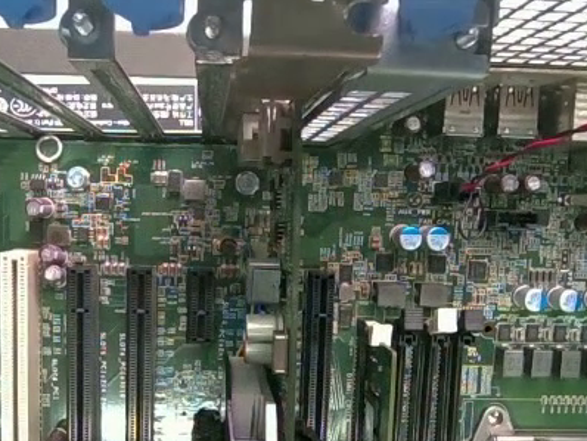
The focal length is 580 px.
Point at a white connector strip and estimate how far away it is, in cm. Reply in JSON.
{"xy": [21, 353], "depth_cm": 19.4}
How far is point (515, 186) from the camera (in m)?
0.194
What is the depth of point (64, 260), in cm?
19.7
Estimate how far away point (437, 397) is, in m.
0.208
